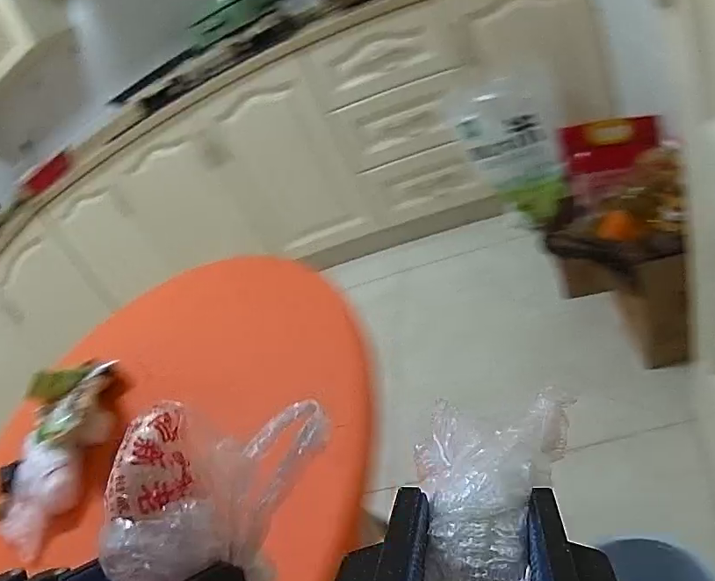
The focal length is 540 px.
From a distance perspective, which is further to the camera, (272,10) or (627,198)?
(272,10)

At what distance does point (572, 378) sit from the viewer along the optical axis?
3.779ft

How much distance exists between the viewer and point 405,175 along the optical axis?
5.589ft

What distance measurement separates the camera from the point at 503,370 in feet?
4.155

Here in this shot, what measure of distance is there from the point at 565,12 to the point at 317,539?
58.69 inches

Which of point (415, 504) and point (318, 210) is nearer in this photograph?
point (415, 504)

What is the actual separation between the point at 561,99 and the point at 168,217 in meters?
1.381

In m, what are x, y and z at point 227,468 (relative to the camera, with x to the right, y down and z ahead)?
(-0.047, 0.060, 0.179)

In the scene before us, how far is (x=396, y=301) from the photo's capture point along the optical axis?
1.657 meters

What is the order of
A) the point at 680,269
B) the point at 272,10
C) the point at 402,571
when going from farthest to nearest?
the point at 272,10, the point at 680,269, the point at 402,571

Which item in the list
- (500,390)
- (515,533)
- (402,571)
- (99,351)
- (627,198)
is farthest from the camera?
(500,390)

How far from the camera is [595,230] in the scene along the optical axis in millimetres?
1053

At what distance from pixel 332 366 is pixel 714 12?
438 millimetres

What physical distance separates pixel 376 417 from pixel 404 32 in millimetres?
1366

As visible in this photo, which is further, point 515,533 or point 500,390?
point 500,390

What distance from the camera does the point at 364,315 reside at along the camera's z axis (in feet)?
5.498

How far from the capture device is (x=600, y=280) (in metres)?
1.275

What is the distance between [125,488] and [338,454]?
159 mm

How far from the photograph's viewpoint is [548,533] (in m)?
0.094

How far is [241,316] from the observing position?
477 millimetres

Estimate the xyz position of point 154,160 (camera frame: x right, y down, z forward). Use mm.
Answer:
(-718, -462, 1769)

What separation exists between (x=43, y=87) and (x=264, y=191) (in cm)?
146.1

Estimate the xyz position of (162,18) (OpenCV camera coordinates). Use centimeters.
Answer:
(-86.0, -114.6, 198.1)
